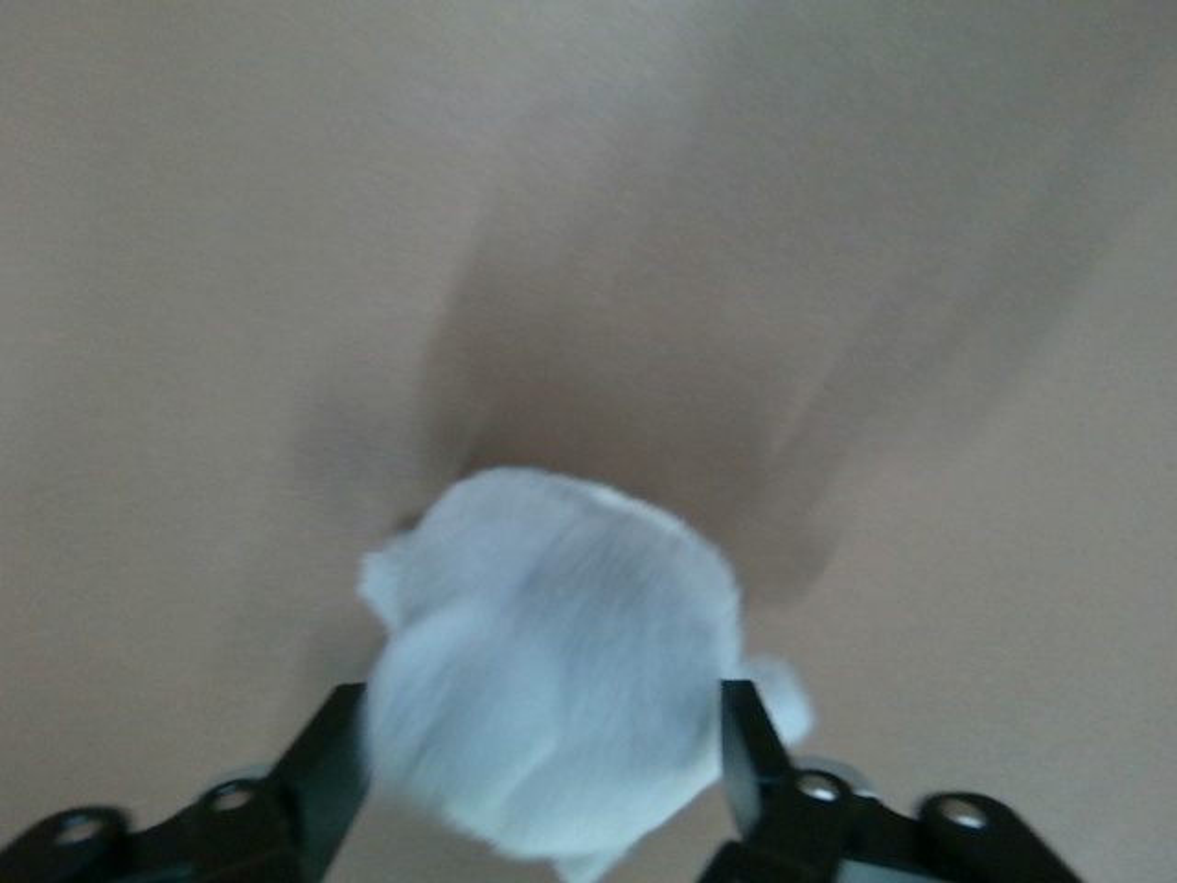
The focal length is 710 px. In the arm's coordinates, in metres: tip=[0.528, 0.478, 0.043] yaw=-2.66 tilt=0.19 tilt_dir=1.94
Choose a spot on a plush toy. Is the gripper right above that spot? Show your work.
Plush toy: pixel (561, 617)
Spot straight below the gripper: (546, 703)
Error right in the image ≈ 0.005 m
Error up in the image ≈ 0.029 m
Image right, in the arm's axes = (cos(yaw), sin(yaw)) = (cos(-2.66), sin(-2.66)) = (-0.886, -0.463)
Image up, in the arm's axes = (-sin(yaw), cos(yaw)) = (0.463, -0.886)
Move = error right × image right + error up × image up = 0.005 × (-0.886, -0.463) + 0.029 × (0.463, -0.886) = (0.009, -0.028) m
New position = tip + move = (0.528, 0.478) + (0.009, -0.028) = (0.537, 0.450) m
Distance to move = √(0.009² + (-0.028)²) = 0.029 m
Lined up (within 0.02 m)? 0.029 ≥ 0.02, so no
